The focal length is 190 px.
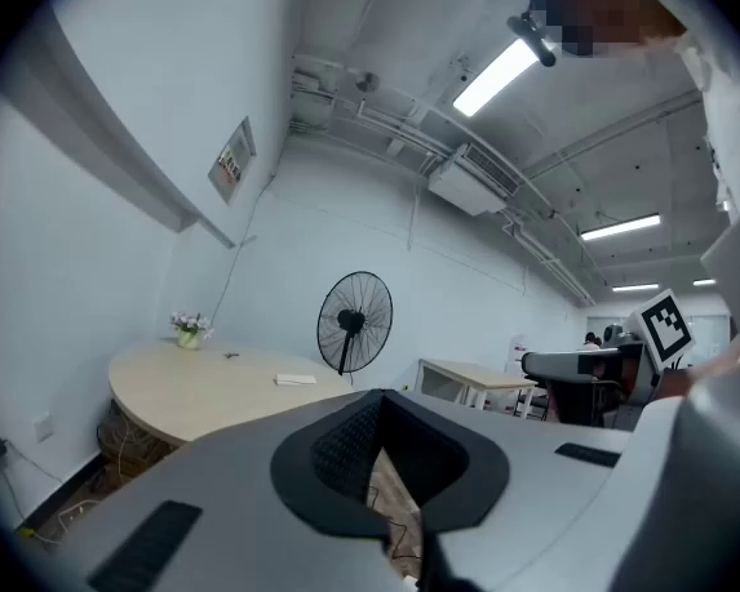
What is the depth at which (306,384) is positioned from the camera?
0.801 meters

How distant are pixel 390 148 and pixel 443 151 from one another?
0.696m

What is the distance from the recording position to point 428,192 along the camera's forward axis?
101.08 inches

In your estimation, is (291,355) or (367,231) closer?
(291,355)

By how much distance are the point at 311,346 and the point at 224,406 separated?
1.597m

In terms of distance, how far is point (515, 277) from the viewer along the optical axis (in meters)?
3.134

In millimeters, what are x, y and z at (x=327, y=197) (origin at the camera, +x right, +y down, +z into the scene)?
(-514, -1161, 2144)

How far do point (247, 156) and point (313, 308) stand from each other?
160.1 centimetres

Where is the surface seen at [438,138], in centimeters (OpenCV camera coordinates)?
(85.5, -203.3, 199.9)

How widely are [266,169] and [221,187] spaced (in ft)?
2.708

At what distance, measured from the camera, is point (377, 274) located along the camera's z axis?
2.290 meters

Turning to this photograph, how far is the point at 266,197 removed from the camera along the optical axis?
6.234 ft

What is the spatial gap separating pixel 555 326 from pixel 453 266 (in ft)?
12.251

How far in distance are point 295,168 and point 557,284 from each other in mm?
6077

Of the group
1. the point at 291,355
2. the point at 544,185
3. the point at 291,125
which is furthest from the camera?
the point at 544,185

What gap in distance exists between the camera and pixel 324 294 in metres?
2.092

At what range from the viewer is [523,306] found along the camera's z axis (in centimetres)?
318.1

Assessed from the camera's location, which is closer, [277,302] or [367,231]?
[277,302]

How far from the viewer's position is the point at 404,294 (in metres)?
2.385

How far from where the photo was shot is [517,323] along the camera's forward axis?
10.150ft

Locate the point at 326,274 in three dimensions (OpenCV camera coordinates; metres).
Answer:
(-0.483, -0.240, 2.109)

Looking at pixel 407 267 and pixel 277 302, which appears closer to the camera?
pixel 277 302

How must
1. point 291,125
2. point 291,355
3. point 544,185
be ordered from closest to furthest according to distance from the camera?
1. point 291,355
2. point 291,125
3. point 544,185
